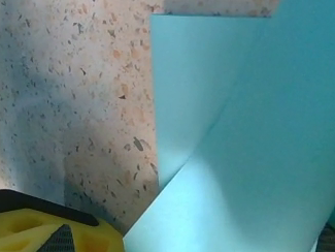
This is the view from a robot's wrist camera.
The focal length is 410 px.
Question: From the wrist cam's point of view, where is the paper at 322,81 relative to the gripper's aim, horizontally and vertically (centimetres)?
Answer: right: 2.4 centimetres, then up: 4.0 centimetres

